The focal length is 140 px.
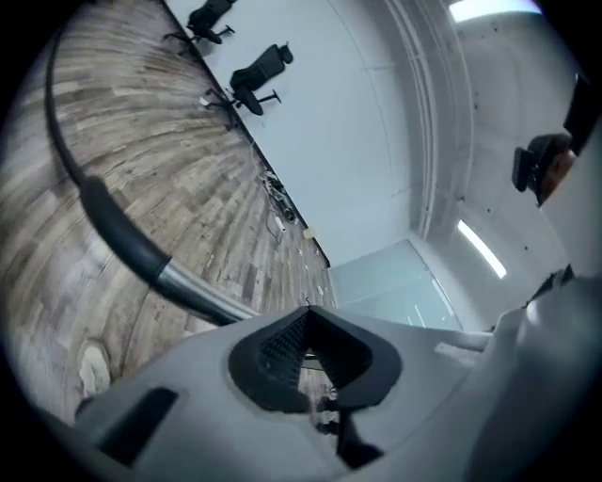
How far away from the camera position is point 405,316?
2.285 metres

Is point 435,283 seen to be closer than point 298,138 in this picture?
No

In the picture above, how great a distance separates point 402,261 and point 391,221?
39.91 inches

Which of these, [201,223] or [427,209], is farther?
[427,209]

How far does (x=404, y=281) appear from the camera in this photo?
275.7cm

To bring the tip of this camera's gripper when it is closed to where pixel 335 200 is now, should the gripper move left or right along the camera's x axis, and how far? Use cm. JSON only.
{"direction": "right", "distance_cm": 57.8}

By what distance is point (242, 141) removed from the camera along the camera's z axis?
1.626 meters

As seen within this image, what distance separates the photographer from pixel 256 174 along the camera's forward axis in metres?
1.711

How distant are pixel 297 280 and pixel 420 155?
3304 millimetres

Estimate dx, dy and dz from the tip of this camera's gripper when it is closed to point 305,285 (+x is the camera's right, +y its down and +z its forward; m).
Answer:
(-0.015, 0.582, 1.771)

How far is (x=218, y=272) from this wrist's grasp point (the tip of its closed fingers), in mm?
822

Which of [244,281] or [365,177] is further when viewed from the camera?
[365,177]

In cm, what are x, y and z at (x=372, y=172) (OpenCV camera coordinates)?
(126.6, -125.1, 240.4)

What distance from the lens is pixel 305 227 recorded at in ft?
10.019

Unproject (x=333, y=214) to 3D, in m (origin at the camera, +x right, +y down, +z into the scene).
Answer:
(0.582, -0.523, 2.934)

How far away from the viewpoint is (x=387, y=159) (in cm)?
224.2

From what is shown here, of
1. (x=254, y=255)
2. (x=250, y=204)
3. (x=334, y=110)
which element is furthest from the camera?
(x=334, y=110)

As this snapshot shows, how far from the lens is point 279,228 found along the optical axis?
5.913 feet

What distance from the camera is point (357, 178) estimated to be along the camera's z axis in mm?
2464

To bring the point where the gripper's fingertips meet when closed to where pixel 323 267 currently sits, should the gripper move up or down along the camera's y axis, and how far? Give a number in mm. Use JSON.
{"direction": "down", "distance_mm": 634}

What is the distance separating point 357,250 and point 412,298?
1788mm

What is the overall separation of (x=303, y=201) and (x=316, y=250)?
119.6 cm

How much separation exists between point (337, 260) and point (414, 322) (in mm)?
2377

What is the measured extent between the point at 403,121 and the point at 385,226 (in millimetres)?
2313

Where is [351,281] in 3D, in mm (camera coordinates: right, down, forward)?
(1147, 1059, 3421)

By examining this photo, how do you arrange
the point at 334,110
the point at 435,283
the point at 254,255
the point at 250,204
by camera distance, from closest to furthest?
the point at 254,255 < the point at 250,204 < the point at 334,110 < the point at 435,283

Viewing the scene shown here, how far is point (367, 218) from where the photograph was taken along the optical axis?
3.081 metres
